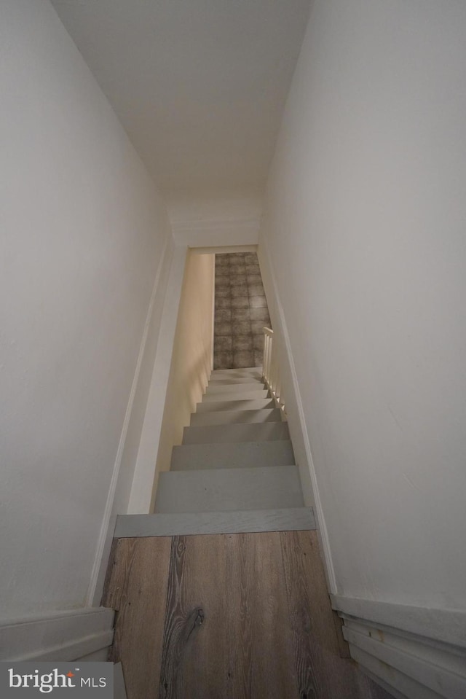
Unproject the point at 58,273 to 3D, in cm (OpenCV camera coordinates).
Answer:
(-57, -25, 97)

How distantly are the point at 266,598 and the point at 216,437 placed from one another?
1.22m

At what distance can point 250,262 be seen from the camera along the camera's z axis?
6.38 metres

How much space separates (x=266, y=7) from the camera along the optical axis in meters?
1.25

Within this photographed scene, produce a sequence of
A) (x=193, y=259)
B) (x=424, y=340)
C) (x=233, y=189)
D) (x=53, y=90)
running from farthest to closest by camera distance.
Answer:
1. (x=193, y=259)
2. (x=233, y=189)
3. (x=53, y=90)
4. (x=424, y=340)

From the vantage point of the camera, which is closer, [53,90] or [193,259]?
[53,90]

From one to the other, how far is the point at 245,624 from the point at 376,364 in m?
1.07

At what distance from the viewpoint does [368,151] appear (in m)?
0.71

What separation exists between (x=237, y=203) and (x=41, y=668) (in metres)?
2.78

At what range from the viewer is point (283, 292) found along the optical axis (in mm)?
1897

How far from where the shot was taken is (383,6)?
2.05 ft

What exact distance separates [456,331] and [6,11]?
1.41 meters

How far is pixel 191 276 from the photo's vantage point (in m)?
3.10

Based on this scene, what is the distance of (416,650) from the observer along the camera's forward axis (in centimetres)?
62

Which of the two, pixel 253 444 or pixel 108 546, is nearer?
pixel 108 546

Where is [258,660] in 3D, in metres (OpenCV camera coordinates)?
(0.09, 1.06, 1.02)

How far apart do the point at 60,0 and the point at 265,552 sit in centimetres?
233

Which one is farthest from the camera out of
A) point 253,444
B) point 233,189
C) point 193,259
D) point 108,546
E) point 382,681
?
point 193,259

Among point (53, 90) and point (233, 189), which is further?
point (233, 189)

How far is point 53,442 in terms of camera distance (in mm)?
909

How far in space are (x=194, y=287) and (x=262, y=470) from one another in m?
2.27

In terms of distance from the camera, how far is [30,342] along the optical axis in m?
0.82

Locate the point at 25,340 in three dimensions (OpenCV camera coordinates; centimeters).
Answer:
(-56, -2, 80)
